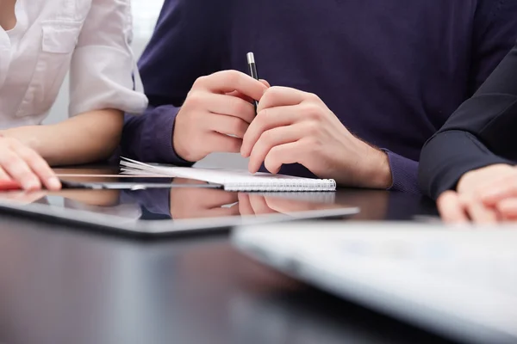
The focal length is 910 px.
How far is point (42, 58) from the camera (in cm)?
109.1
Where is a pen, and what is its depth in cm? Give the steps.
Pixel: (252, 72)
Edge pixels: (250, 52), (256, 113)
Span in pixels = √((256 − 250)² + (113 − 52)²) = 61 px
True span ≈ 6.4 cm
Distance from the camera = focal length × true span / span in pixels = 910 × 6.4 / 61 = 95.5 cm
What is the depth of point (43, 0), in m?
1.084
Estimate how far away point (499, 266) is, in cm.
47.2
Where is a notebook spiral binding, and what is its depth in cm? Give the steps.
Pixel: (283, 185)
Edge pixels: (224, 186), (335, 185)
Span in pixels = √((335 − 224)² + (186 − 185)²) = 111 px
True span ≈ 9.6 cm
Distance from the camera = focal length × true span / span in pixels = 910 × 9.6 / 111 = 78.7 cm
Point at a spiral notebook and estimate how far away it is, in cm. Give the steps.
Pixel: (231, 178)
Edge pixels: (121, 166), (334, 188)
Span in pixels = √((334 − 121)² + (188 − 166)²) = 214 px
True span ≈ 19.2 cm
Distance from the camera = focal length × true span / span in pixels = 910 × 19.2 / 214 = 81.6 cm
